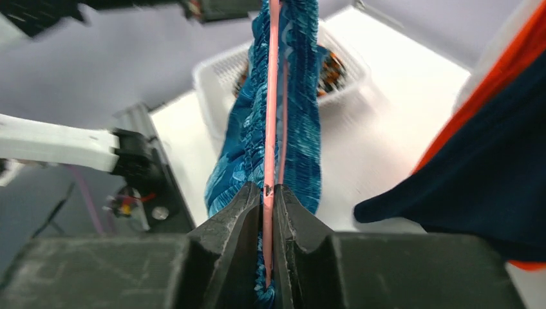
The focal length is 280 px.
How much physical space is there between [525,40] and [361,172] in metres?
0.37

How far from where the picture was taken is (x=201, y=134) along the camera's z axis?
69.0 cm

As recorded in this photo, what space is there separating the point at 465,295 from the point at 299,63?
162 mm

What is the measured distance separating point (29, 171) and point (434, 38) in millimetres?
1118

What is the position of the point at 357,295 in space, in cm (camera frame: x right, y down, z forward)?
(0.9, 1.5, 2.9)

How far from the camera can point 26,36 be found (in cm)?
31.1

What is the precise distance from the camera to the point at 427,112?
0.59m

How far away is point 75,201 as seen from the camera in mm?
651

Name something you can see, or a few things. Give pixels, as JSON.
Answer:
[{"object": "gathered waistband", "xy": [302, 116]}]

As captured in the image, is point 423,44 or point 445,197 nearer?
point 445,197

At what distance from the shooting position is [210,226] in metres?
0.08

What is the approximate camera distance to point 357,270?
0.03 metres

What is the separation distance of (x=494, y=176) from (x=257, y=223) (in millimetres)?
243

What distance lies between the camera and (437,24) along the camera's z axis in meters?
0.68

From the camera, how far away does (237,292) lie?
65 mm

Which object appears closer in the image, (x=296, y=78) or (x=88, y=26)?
(x=296, y=78)

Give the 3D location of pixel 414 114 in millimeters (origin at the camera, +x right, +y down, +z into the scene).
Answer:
(311, -84, 596)

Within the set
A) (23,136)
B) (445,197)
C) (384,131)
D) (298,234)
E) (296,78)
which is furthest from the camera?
(384,131)
